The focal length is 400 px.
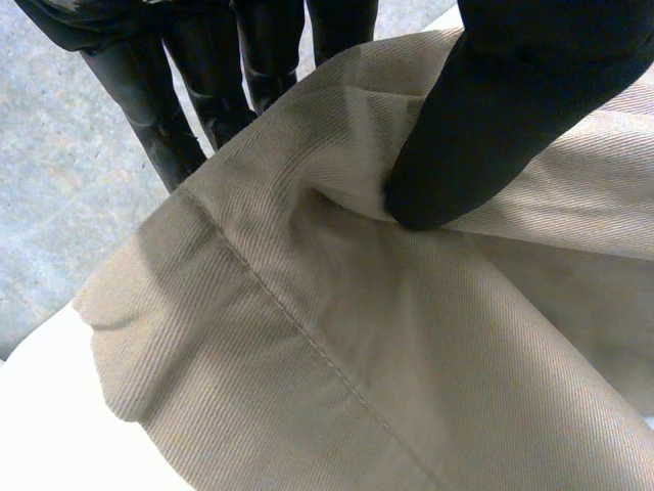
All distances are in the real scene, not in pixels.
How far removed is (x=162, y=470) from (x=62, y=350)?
0.283 meters

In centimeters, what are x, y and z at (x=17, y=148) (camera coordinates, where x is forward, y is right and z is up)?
(55.5, -43.3, 14.0)

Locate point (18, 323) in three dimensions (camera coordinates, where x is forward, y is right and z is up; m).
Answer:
(0.628, -0.488, -0.118)

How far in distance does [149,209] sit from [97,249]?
0.103 metres

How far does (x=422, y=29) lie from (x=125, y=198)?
2.140 ft

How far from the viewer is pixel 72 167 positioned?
0.593m

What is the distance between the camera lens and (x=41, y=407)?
1.591 ft

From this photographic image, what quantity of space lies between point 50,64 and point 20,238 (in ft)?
0.832

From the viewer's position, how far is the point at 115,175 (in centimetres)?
62.5

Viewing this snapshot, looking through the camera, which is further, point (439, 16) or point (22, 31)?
point (439, 16)

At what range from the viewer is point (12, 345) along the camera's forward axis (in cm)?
63.0

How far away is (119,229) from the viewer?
653 millimetres

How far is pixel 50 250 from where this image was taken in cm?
61.5

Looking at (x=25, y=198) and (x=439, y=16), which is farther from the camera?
(x=439, y=16)

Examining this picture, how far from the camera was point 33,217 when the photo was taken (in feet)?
1.936

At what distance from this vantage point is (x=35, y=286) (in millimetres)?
622

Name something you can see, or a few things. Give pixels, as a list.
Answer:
- cloth (358, 358)
